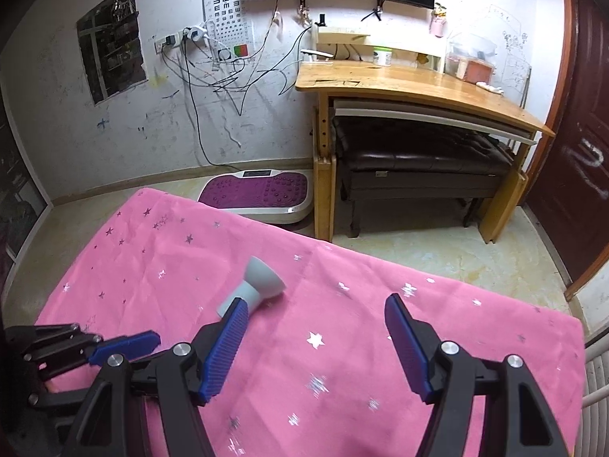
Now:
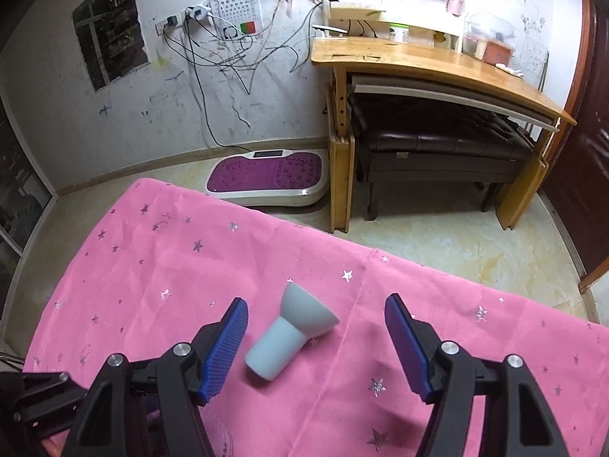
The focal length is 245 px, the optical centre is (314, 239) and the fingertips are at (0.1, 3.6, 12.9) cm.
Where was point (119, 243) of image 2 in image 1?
[124, 238]
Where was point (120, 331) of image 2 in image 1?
[123, 303]
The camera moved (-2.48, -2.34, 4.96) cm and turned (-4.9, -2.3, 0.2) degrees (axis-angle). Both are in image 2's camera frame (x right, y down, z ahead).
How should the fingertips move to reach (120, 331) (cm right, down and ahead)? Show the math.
In image 1: (123, 303)
Lens distortion: too large to triangulate
Estimated depth ≈ 12.6 cm
Right of the camera ≈ -14.0 cm
Down from the camera ≈ 6.7 cm
From the fingertips = (right, down, depth) - fingertips = (-14.0, 6.7, 12.6) - (0.1, 3.6, 12.9) = (-14.1, 3.1, -0.3) cm
Would closing now pinch that exact spot? no
